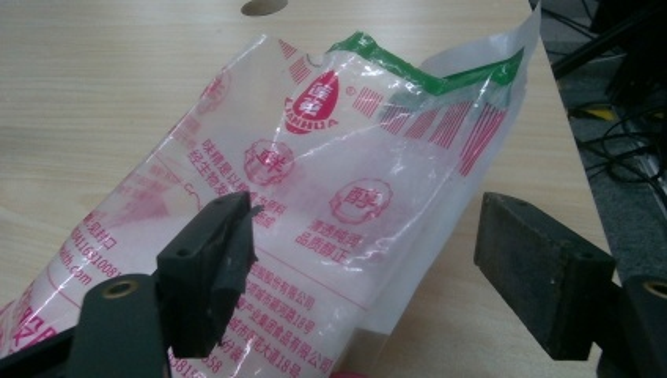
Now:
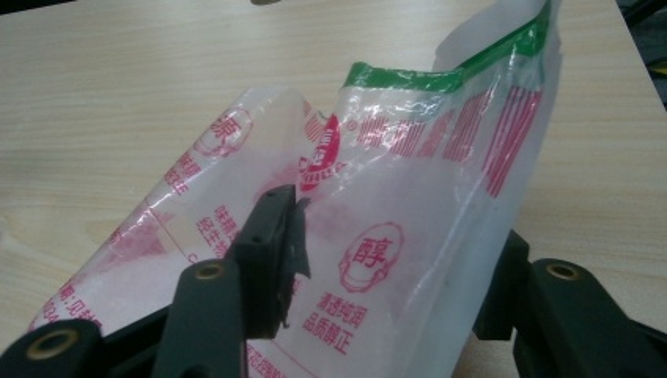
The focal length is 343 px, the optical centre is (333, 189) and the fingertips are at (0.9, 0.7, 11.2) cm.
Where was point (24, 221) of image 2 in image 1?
[13, 192]
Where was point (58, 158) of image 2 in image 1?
[48, 137]
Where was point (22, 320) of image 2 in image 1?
[20, 278]
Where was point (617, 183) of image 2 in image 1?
[535, 180]
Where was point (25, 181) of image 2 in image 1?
[12, 156]
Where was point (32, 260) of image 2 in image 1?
[25, 227]
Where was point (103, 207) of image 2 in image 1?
[97, 182]
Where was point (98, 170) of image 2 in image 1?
[92, 150]
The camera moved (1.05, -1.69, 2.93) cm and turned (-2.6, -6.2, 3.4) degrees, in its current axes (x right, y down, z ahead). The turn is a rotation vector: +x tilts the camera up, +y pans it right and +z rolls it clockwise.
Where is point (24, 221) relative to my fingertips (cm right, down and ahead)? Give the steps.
Same point in image 1: (13, 192)
Lens distortion: small
With the camera's turn undone = (13, 192) rotated by (2.6, 6.2, -3.4) degrees = (77, 193)
Parallax in x = 77 - 24 = 53 px
Pixels from centre = 77 - 333 = -256 px
Depth = (focal length * move right - pixels from centre * move ahead) / parallax = (343 * 1.05 - (-256) * 2.93) / 53 = (360.15 - (-750.08)) / 53 = 1110.23 / 53 = 20.9 cm
Right of the camera ≈ -19.0 cm
Down from the camera ≈ 2.0 cm
Offset = (right, down, depth) - fingertips = (-19.0, 2.0, 20.9) - (0.9, 0.7, 11.2) = (-19.9, 1.3, 9.7) cm
Is that point where the fingertips would close? no
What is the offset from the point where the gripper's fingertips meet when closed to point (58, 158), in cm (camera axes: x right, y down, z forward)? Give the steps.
Same point in image 1: (48, 137)
Lens distortion: small
With the camera's turn undone = (48, 137) rotated by (2.6, 6.2, -3.4) degrees = (101, 140)
Parallax in x = 101 - 58 = 43 px
Pixels from centre = 101 - 333 = -232 px
Depth = (focal length * move right - pixels from centre * move ahead) / parallax = (343 * 1.05 - (-232) * 2.93) / 43 = (360.15 - (-679.76)) / 43 = 1039.91 / 43 = 24.2 cm
Right of the camera ≈ -19.6 cm
Down from the camera ≈ -2.2 cm
Offset = (right, down, depth) - fingertips = (-19.6, -2.2, 24.2) - (0.9, 0.7, 11.2) = (-20.5, -2.9, 13.0) cm
Is that point where the fingertips would close? no
